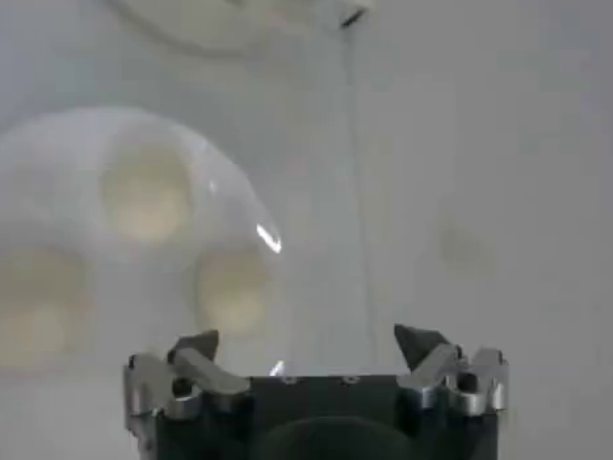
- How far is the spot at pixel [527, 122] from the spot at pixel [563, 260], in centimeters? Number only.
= 15.7
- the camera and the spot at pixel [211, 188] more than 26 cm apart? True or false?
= true
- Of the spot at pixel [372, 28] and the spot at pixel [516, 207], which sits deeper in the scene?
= spot at pixel [372, 28]
